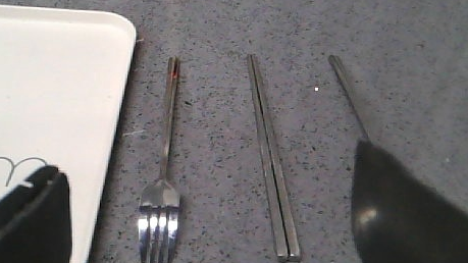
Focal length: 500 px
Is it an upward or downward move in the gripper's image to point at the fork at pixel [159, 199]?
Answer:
Down.
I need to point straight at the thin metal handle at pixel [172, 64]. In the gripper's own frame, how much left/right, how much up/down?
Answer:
Left by 3.2 cm, down by 7.9 cm.
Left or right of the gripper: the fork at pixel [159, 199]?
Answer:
Left.
